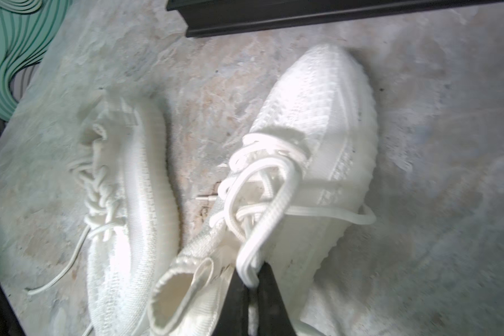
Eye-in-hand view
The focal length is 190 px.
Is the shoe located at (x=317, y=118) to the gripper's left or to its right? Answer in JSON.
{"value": "right"}
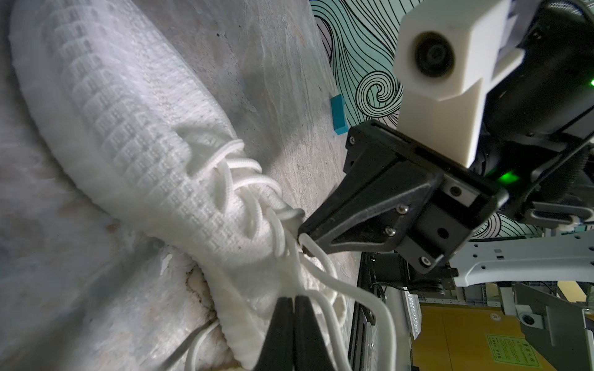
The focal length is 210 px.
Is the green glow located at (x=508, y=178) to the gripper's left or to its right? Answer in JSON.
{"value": "right"}
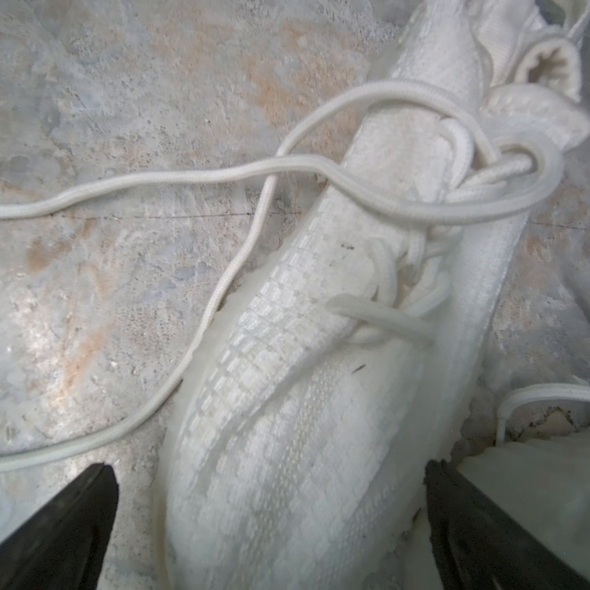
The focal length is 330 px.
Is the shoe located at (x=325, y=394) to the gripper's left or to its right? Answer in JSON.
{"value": "right"}
